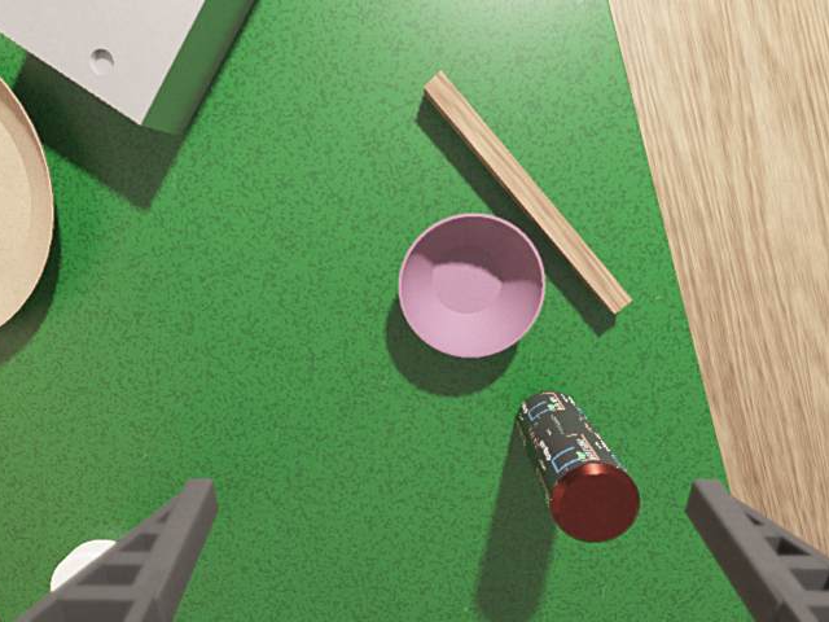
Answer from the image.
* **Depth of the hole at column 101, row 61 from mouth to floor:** 0.6 cm
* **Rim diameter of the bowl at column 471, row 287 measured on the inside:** 10.2 cm
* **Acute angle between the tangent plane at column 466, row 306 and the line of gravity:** 89°
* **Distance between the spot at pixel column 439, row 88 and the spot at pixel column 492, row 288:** 15.5 cm
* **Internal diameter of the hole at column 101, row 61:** 1.7 cm
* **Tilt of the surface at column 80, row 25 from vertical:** 90°
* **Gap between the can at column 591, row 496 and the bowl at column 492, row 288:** 5.8 cm
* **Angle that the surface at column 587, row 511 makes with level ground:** 0°
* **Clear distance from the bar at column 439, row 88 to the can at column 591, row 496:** 7.7 cm
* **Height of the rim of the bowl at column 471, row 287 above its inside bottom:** 3.8 cm
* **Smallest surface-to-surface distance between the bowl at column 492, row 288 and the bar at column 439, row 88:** 2.0 cm
